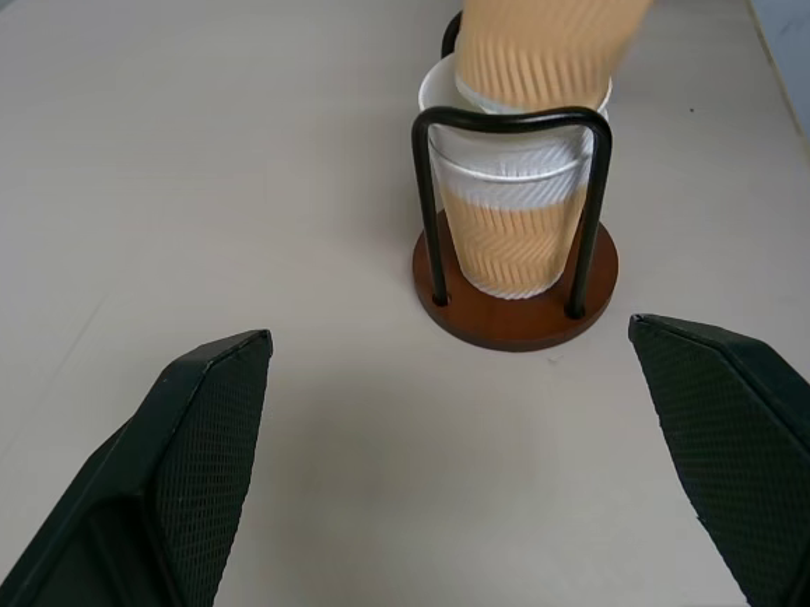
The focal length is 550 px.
Does the holder have a width larger than 100 mm?
[A] Yes
[B] No
[B] No
Who is nearer to the camera, the cup seen at (557, 4) or the holder?
[A] the holder
[B] the cup
[B] the cup
Measure the holder seen at (535, 323) to the cup seen at (557, 4), straight line.
[A] 140 mm
[B] 91 mm
[A] 140 mm
